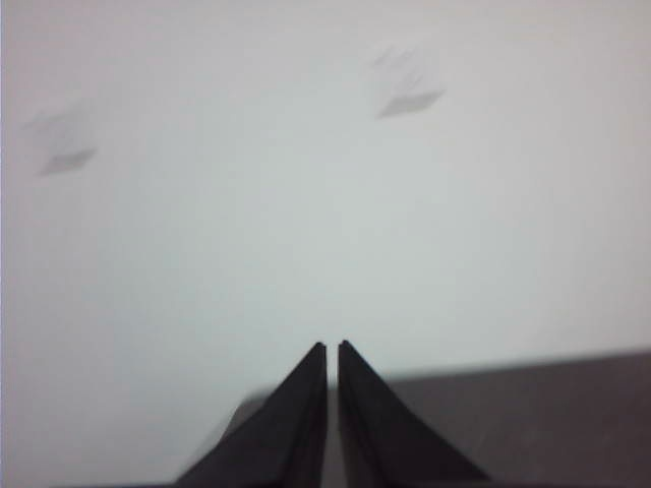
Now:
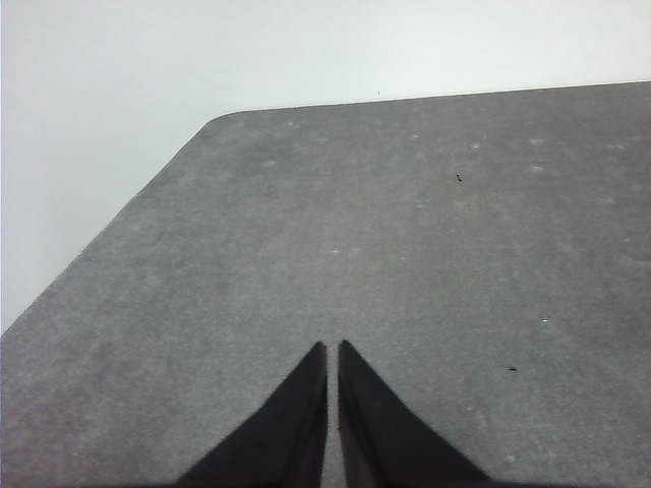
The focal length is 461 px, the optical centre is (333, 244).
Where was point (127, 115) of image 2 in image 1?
[152, 415]
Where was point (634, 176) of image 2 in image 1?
out of view
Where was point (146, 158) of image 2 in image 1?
[166, 452]
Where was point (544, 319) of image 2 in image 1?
out of view
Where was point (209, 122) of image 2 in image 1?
[226, 419]
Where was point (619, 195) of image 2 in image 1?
out of view
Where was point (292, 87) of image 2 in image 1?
hidden
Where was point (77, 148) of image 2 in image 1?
[102, 448]
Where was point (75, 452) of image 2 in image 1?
out of view
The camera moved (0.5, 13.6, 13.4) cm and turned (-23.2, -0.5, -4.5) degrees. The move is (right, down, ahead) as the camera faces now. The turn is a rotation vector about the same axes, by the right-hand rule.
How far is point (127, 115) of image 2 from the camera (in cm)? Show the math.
Same point in image 1: (152, 415)
Lens distortion: small
With the camera's turn undone = (152, 415) rotated by (23.2, 0.5, 4.5) degrees = (162, 208)
Parallax in y = 208 − 115 = 93 px
Pixels from centre = 208 − 244 = -36 px
Depth = (focal length × move down − pixels from centre × move ahead) ÷ parallax = (461 × 13.6 − (-36) × 13.4) ÷ 93 = (6269.6 − (-482.4)) ÷ 93 = 6752 ÷ 93 = 72.6 cm
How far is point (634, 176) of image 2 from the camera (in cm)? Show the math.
Same point in image 1: out of view, so can't triangulate
Estimated depth ≈ 42.3 cm
